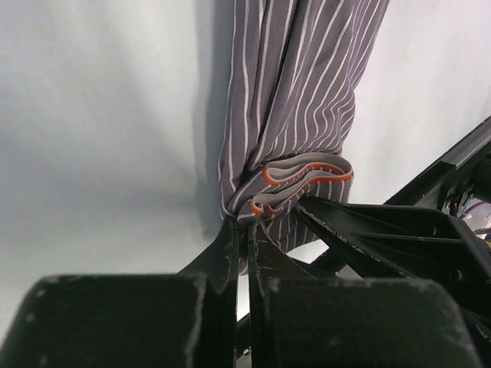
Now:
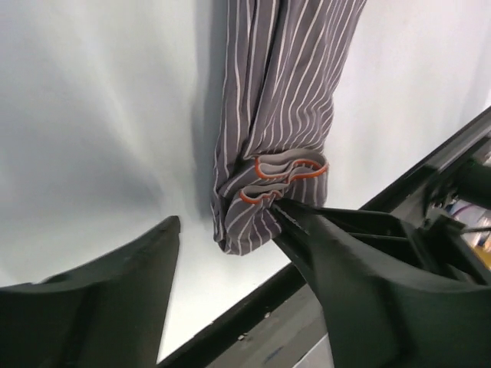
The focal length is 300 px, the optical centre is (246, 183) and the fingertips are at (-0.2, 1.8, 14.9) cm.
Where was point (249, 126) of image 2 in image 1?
[258, 134]
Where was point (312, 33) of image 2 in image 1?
[337, 21]
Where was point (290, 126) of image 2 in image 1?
[305, 131]
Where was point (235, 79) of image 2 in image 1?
[243, 79]
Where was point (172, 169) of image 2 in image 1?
[172, 182]
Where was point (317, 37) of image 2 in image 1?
[344, 25]
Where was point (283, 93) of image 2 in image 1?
[299, 94]
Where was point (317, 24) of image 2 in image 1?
[343, 10]
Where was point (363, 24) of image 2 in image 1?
[390, 9]
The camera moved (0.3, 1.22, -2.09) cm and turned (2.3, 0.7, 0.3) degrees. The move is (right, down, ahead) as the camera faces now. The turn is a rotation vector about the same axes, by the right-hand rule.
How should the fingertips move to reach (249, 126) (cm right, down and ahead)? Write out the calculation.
Match in image 1: (258, 134)
Lens distortion: small
Corrected for the turn = (258, 134) rotated by (-2.3, -0.7, -0.3) degrees = (254, 146)
Disparity in y = 146 - 126 = 20 px
Pixels from centre = 146 - 183 = -37 px
Depth = (focal length * move down - pixels from centre * move ahead) / disparity = (300 * 1.22 - (-37) * (-2.09)) / 20 = (366 - 77.33) / 20 = 288.67 / 20 = 14.4 cm
Right of the camera = (x - centre x) * depth / focal length = (249 - 246) * 14.4 / 300 = 0.1 cm
Down from the camera = (y - centre y) * depth / focal length = (126 - 183) * 14.4 / 300 = -2.7 cm
Offset = (right, down, depth) - fingertips = (0.1, -2.7, 14.4) - (-0.2, 1.8, 14.9) = (0.3, -4.5, -0.5) cm
Would closing now pinch that exact spot? no
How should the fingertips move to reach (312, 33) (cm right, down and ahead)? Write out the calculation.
Match in image 1: (337, 21)
Lens distortion: small
Corrected for the turn = (337, 21) rotated by (-2.3, -0.7, -0.3) degrees = (330, 36)
Disparity in x = 330 - 312 = 18 px
Pixels from centre = 330 - 246 = 84 px
Depth = (focal length * move right - pixels from centre * move ahead) / disparity = (300 * 0.3 - 84 * (-2.09)) / 18 = (90 - (-175.56)) / 18 = 265.56 / 18 = 14.8 cm
Right of the camera = (x - centre x) * depth / focal length = (312 - 246) * 14.8 / 300 = 3.3 cm
Down from the camera = (y - centre y) * depth / focal length = (33 - 183) * 14.8 / 300 = -7.4 cm
Offset = (right, down, depth) - fingertips = (3.3, -7.4, 14.8) - (-0.2, 1.8, 14.9) = (3.5, -9.2, -0.1) cm
Would closing now pinch that exact spot? no
